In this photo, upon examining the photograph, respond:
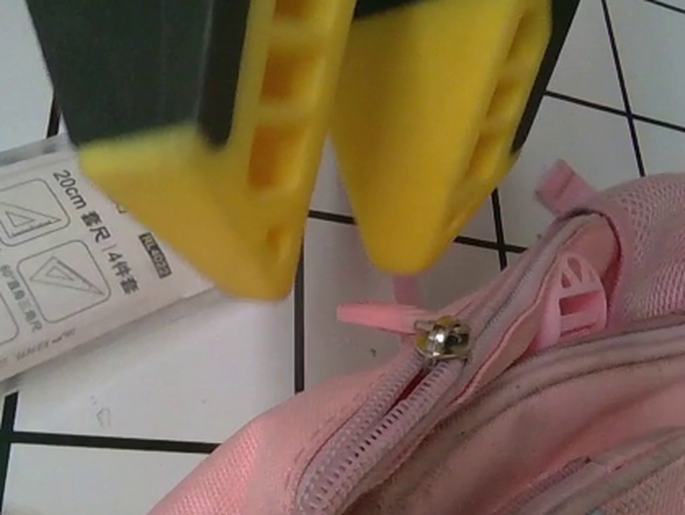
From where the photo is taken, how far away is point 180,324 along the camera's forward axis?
0.230m

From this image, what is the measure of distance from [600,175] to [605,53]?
0.092 m

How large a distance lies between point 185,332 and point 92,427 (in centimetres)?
4.7

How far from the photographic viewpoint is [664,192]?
0.231 metres

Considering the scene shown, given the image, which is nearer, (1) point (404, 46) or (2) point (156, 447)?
(1) point (404, 46)

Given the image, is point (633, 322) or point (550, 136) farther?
point (550, 136)

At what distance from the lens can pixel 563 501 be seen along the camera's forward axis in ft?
0.473

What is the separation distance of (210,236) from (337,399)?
0.036m

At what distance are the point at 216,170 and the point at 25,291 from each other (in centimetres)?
14.4

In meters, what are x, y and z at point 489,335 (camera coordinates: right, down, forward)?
(0.031, 0.017, 0.141)

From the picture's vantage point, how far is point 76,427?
201 mm

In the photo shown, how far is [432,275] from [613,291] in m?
0.095

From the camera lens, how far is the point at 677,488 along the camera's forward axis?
0.531ft

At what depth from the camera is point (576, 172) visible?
1.145 feet

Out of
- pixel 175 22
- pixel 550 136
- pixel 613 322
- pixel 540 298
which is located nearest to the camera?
pixel 175 22

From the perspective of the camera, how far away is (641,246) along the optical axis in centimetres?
21.6

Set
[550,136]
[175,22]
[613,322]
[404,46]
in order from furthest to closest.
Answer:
[550,136], [613,322], [404,46], [175,22]

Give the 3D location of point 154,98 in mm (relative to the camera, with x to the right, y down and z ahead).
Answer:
(-25, -21, 86)

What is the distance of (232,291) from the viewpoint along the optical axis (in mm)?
115

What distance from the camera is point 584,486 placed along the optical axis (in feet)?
0.486

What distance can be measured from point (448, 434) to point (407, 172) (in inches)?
2.23

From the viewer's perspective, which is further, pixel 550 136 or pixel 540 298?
pixel 550 136

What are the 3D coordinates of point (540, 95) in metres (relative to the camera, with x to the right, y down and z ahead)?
(0.043, -0.035, 0.149)
